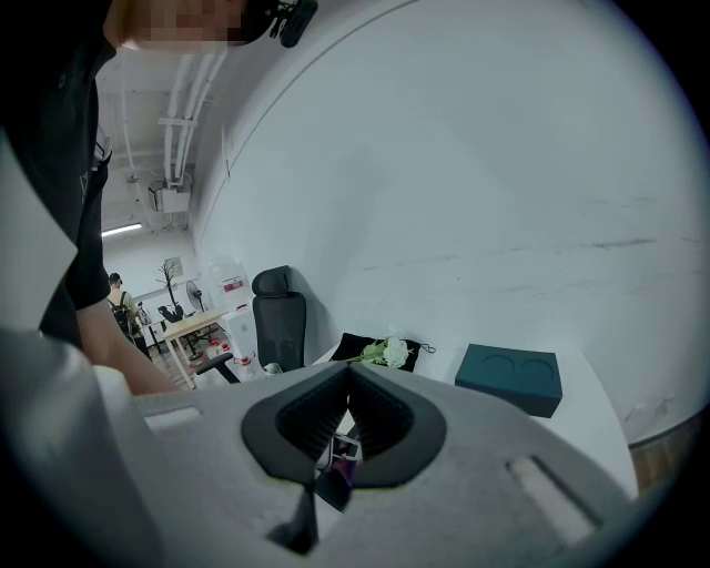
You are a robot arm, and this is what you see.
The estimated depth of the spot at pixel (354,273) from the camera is 66.3 cm.
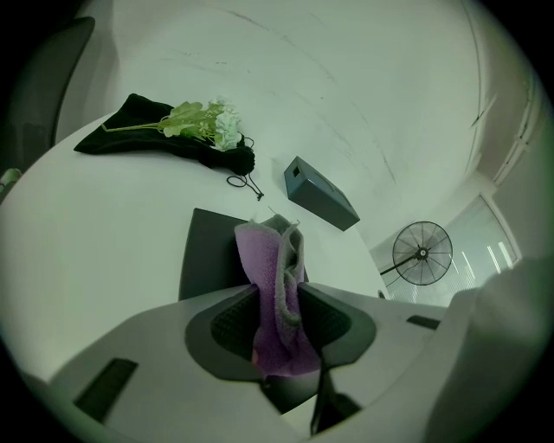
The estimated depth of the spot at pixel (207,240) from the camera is 12.3 cm.
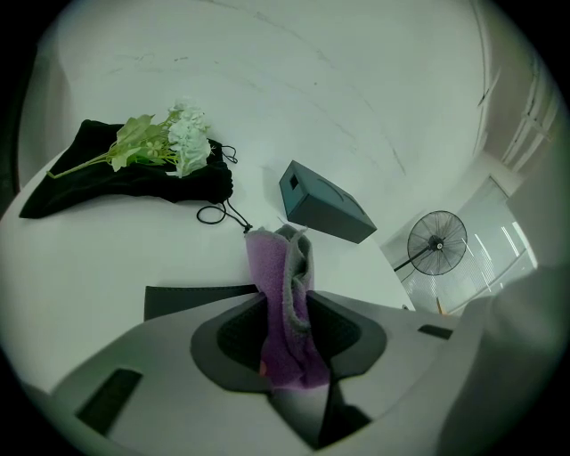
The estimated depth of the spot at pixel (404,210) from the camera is 96.1 cm.
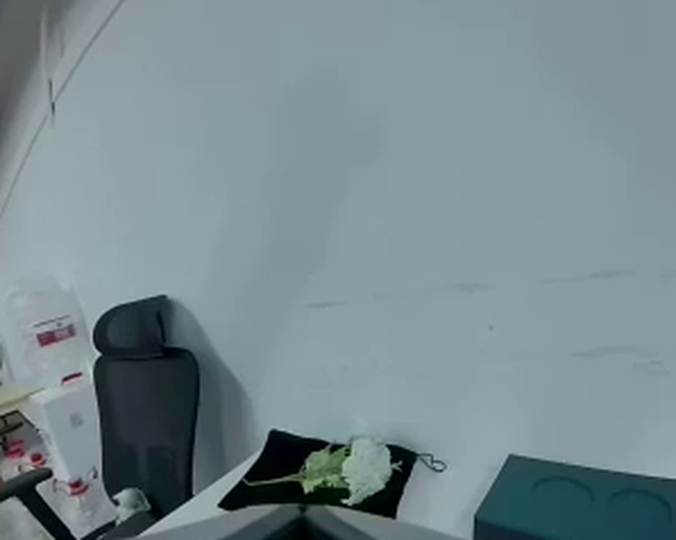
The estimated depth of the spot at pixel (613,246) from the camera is 41.4 cm.
